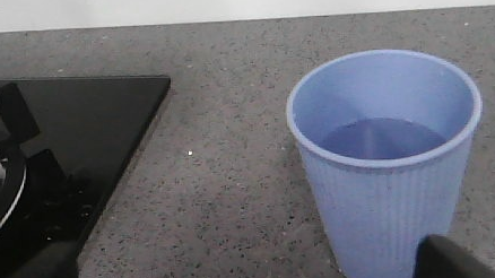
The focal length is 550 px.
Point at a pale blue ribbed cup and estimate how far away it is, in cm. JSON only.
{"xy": [379, 205], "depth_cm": 23.1}
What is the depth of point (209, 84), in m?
0.476
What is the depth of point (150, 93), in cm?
46.6
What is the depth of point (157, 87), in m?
0.470
